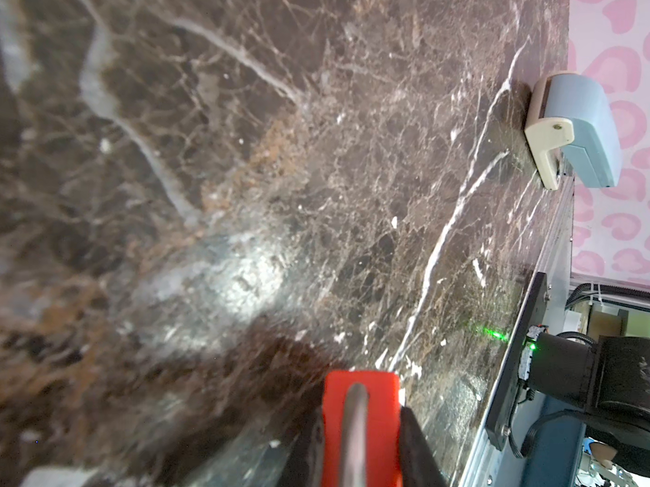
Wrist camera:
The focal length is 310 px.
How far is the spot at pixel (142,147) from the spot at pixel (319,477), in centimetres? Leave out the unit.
7.9
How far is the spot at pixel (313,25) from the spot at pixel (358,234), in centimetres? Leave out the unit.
6.5
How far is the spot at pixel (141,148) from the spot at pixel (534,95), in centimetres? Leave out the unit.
29.1
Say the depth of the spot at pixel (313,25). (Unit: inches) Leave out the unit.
3.7
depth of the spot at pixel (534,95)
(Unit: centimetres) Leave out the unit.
24.3
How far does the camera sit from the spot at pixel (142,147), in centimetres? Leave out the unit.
7.0
